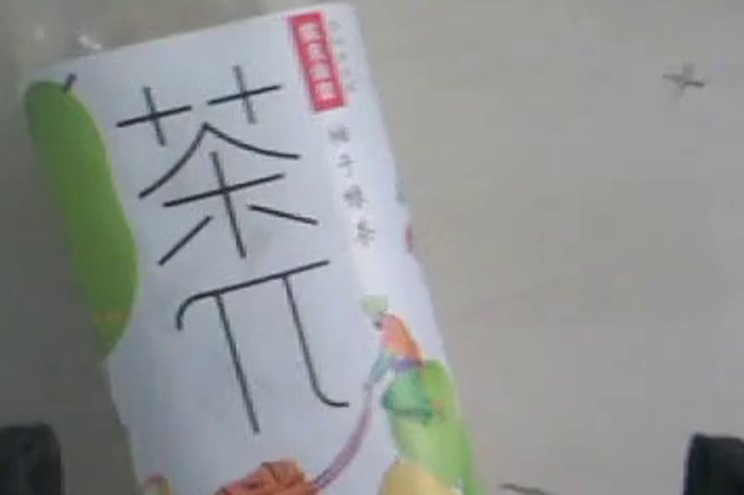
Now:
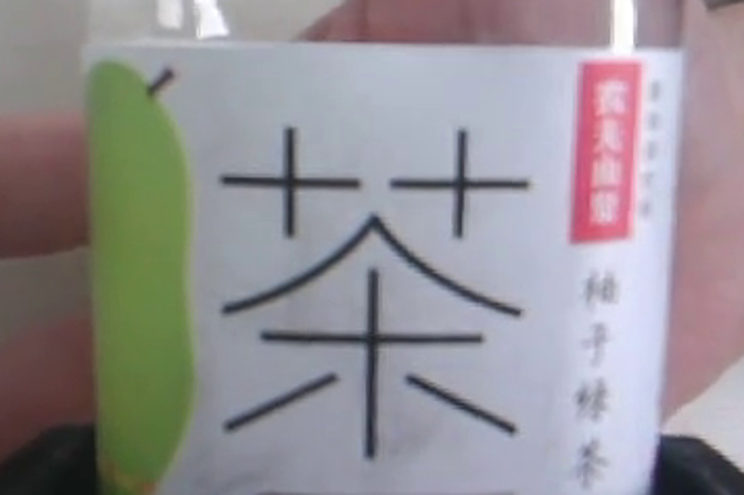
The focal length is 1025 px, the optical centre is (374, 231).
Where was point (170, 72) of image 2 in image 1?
moved
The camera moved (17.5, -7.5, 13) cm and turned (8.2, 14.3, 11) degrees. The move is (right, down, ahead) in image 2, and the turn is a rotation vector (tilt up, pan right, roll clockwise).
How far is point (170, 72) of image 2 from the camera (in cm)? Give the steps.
Same point in image 1: it moved, so can't triangulate
Estimated depth ≈ 8.9 cm
